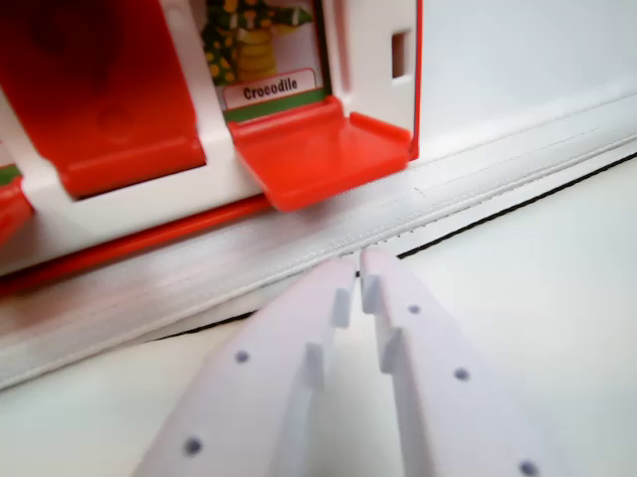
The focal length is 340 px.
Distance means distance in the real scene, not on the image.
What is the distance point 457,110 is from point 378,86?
35 mm

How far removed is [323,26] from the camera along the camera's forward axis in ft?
0.251

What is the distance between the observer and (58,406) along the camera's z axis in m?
0.082

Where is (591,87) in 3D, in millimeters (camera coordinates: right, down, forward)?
(94, -48, 119)

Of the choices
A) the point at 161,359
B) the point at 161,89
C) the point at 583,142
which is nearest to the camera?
the point at 161,89

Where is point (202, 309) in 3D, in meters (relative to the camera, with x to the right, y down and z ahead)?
(-0.029, 0.021, 0.085)

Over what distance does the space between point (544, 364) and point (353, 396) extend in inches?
2.39

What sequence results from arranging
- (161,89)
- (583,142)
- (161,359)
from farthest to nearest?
(583,142) > (161,359) > (161,89)

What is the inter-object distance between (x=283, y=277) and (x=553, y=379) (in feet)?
0.287

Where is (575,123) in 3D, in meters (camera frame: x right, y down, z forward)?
(0.085, -0.034, 0.115)

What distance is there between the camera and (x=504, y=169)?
10.6 centimetres

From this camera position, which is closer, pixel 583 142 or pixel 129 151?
pixel 129 151

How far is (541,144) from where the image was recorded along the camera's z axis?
110mm

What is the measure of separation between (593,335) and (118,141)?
143 millimetres

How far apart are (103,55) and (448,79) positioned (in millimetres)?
82

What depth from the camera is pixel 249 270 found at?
88mm

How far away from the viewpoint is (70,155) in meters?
0.062

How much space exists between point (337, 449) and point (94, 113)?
0.091 m

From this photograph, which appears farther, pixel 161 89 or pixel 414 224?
pixel 414 224

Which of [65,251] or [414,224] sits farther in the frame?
[414,224]

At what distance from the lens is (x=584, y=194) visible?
12.7cm

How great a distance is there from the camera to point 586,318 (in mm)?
112

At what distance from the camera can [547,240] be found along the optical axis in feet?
0.388
